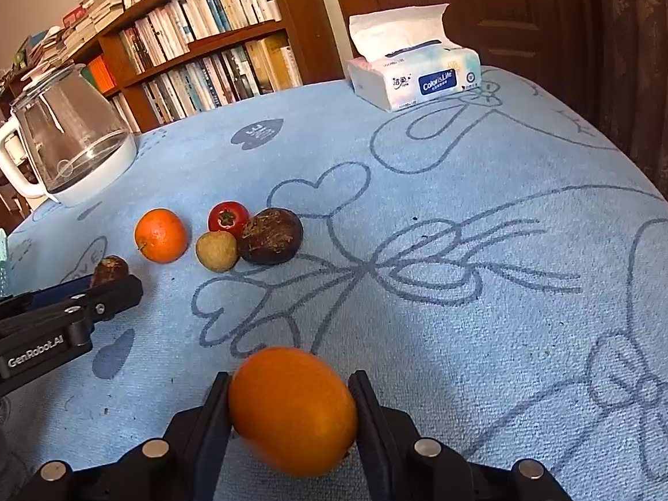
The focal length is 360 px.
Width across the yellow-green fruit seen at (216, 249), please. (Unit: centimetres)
2.6 centimetres
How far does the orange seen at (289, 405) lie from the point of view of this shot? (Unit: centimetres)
9.6 centimetres
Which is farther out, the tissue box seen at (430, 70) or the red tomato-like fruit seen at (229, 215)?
the tissue box
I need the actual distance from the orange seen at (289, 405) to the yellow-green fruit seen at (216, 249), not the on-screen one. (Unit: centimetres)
13.3 centimetres
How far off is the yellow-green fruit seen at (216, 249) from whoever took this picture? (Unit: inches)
8.2 inches
